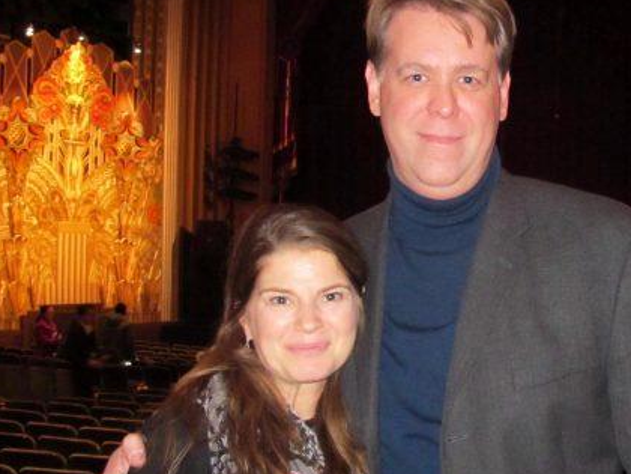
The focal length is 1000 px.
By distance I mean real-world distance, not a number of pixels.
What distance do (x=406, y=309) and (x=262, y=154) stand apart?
52.1 ft

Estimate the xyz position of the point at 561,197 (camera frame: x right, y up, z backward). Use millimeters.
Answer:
(452, 72, -1830)

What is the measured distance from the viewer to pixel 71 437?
6383 millimetres

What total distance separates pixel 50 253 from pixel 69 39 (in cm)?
341

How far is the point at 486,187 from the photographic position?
192cm

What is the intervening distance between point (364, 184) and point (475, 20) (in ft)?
58.3

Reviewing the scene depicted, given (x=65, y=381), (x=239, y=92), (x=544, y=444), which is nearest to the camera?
(x=544, y=444)

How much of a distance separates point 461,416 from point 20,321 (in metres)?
13.9

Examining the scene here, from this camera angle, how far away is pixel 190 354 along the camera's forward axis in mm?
13719

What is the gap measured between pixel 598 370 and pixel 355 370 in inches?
19.9

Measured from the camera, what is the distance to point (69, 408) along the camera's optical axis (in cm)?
802

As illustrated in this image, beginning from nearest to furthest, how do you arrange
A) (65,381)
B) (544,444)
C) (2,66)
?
(544,444), (65,381), (2,66)

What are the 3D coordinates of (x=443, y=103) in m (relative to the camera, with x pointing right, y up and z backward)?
(0.24, 0.25, -1.85)

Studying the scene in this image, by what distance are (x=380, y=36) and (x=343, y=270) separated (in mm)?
464

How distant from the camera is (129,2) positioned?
55.7ft

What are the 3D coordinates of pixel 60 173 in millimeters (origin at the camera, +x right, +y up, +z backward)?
(-3946, 979, -15795)

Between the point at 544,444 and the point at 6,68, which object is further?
the point at 6,68

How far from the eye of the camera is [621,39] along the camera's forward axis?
1929cm

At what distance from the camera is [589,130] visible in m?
19.5

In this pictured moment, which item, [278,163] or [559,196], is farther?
[278,163]

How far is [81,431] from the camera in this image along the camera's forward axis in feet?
21.3

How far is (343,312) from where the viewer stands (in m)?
1.90

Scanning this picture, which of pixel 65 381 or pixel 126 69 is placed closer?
pixel 65 381
